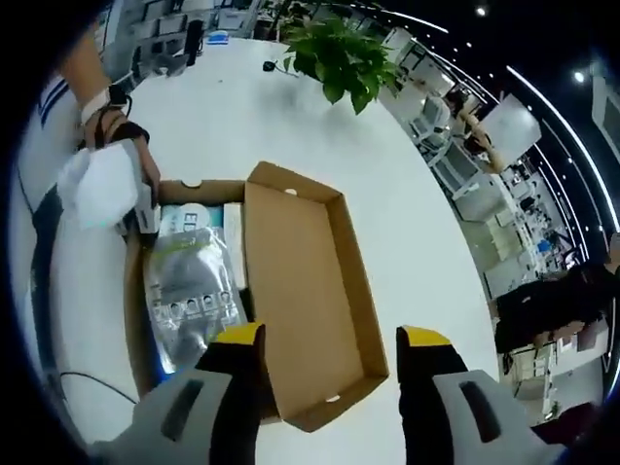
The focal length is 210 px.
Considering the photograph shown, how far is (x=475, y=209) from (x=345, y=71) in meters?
2.503

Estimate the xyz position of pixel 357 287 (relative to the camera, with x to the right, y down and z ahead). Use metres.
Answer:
(0.066, 0.076, 0.272)

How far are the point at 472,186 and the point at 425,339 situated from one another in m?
2.113

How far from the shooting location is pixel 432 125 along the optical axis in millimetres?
1643

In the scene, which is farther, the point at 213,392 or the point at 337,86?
the point at 337,86

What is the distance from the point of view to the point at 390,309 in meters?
0.334

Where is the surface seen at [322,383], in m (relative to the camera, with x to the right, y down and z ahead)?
(0.012, 0.176, 0.192)

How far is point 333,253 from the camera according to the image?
0.305m

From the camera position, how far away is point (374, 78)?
36.6cm

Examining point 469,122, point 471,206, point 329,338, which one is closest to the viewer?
point 329,338

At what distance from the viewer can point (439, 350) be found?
0.070 m

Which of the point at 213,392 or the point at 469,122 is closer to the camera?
the point at 213,392

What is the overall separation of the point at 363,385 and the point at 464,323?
15.29 inches

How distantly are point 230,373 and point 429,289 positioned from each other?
17.84 inches

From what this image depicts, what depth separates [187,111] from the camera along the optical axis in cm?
39.4

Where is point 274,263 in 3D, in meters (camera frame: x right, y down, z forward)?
(-0.040, 0.035, 0.230)

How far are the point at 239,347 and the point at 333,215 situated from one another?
26.5 centimetres

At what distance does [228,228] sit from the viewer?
23.8 centimetres

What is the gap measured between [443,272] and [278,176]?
45.7 cm

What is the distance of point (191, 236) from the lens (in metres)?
0.215

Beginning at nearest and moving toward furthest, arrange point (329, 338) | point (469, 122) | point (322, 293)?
point (329, 338) < point (322, 293) < point (469, 122)

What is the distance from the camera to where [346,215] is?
305 mm

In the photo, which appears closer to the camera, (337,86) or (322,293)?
(322,293)
